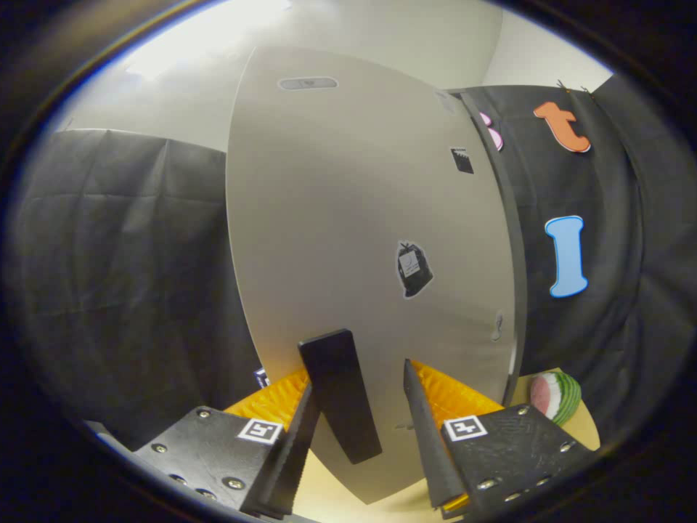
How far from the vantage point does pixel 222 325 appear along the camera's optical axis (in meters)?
0.785

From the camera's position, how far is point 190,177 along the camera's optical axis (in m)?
0.738

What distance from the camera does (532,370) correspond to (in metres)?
0.589

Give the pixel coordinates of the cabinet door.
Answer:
(362, 218)

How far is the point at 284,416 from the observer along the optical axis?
80 mm

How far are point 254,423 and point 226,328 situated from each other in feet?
2.884

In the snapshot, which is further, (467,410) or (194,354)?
(194,354)

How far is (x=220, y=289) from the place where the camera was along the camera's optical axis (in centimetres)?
81.9

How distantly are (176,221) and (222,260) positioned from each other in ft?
0.863

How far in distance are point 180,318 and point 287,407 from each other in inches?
31.15

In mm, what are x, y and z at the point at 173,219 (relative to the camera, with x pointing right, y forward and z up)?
(-632, 670, 177)

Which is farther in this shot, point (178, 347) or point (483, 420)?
point (178, 347)

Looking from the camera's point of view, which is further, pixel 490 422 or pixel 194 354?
pixel 194 354

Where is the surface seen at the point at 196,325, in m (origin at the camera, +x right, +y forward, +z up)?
(-0.544, 0.689, -0.249)

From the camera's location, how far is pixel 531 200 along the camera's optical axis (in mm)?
555

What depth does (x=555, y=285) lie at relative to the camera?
0.539 meters

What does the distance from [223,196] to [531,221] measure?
3.777ft

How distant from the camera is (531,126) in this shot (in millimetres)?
493
